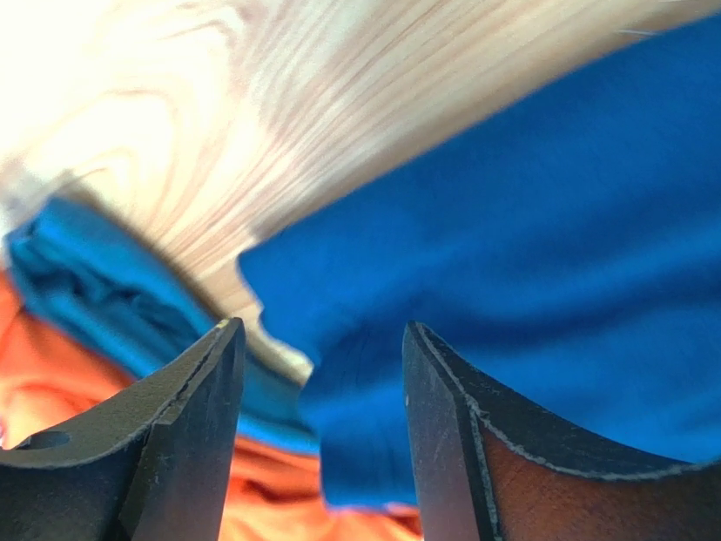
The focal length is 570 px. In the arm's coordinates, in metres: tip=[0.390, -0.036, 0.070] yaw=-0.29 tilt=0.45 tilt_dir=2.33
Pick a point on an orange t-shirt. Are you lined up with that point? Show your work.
Orange t-shirt: at (37, 378)
Going straight down, the gripper lands at: (372, 257)
Error right in the picture: about -0.114 m
Error up in the picture: about -0.058 m
Picture right, in the arm's axes = (cos(yaw), sin(yaw)) = (cos(-0.29), sin(-0.29)) = (0.958, -0.286)
Picture up, in the arm's axes = (-sin(yaw), cos(yaw)) = (0.286, 0.958)
Move = error right * picture right + error up * picture up = -0.114 * (0.958, -0.286) + (-0.058) * (0.286, 0.958) = (-0.126, -0.023) m
Target = tip + move = (0.390, -0.036) + (-0.126, -0.023) = (0.264, -0.059) m
Distance to move = sqrt((-0.126)^2 + (-0.023)^2) = 0.128 m
Lined up (within 0.02 m)? 0.128 >= 0.02, so no
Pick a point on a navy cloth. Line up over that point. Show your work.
Navy cloth: at (622, 240)
Going straight down, the gripper lands at: (372, 257)
Error right in the picture: about 0.067 m
Error up in the picture: about 0.022 m
Picture right, in the arm's axes = (cos(yaw), sin(yaw)) = (cos(-0.29), sin(-0.29)) = (0.958, -0.286)
Picture up, in the arm's axes = (-sin(yaw), cos(yaw)) = (0.286, 0.958)
Move = error right * picture right + error up * picture up = 0.067 * (0.958, -0.286) + 0.022 * (0.286, 0.958) = (0.070, 0.002) m
Target = tip + move = (0.390, -0.036) + (0.070, 0.002) = (0.460, -0.034) m
Distance to move = sqrt(0.070^2 + 0.002^2) = 0.070 m
Lined up to begin with (within 0.02 m)? 0.070 >= 0.02, so no
